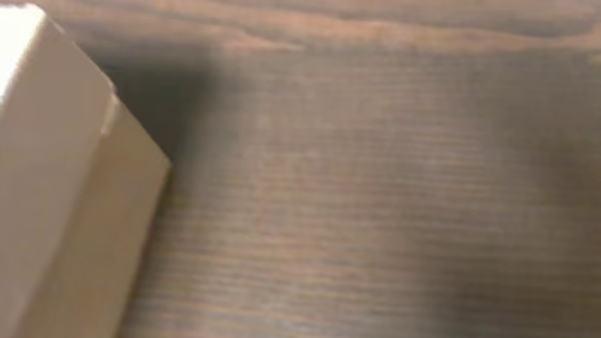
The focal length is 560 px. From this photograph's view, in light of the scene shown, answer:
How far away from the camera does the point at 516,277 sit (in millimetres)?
213

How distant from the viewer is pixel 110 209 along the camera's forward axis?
21.4cm

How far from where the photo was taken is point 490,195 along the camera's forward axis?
0.758 ft

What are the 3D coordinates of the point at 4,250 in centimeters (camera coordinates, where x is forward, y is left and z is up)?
(16.4, 8.2, -2.3)

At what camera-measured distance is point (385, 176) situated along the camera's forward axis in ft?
0.801

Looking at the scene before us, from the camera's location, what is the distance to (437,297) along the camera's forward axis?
21.5 centimetres

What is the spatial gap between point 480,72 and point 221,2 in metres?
0.142

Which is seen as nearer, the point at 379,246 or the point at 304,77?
the point at 379,246

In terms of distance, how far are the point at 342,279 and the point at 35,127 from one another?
0.122 meters

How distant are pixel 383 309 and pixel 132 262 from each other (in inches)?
4.16

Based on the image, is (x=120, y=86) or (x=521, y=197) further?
(x=120, y=86)

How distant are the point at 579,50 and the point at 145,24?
0.221m

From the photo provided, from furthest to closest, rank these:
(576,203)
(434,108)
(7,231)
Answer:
(434,108) → (576,203) → (7,231)

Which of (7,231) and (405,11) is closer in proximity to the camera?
(7,231)

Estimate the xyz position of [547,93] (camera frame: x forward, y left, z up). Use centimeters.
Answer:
(25.0, -11.5, 3.6)

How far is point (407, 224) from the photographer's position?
232mm

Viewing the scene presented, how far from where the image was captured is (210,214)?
0.820ft

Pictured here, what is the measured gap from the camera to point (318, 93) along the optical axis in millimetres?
271

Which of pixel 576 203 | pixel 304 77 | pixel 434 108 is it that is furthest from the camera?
pixel 304 77

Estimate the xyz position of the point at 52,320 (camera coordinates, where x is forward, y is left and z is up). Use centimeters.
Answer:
(18.7, 8.0, -4.9)

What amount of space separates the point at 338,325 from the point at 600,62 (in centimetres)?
17.4

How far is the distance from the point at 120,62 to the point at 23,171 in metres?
0.142

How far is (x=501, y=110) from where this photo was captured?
24.9cm
